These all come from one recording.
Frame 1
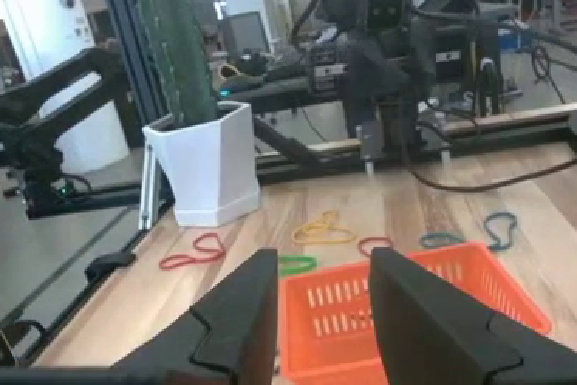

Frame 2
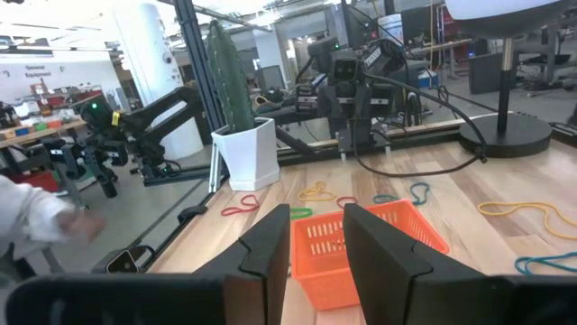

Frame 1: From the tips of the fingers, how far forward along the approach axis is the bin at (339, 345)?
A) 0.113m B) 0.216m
B
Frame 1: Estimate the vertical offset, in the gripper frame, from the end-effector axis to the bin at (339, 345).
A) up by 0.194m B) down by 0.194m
B
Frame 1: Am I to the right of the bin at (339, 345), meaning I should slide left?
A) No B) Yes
A
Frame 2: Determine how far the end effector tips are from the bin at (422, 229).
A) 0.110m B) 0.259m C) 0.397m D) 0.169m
B
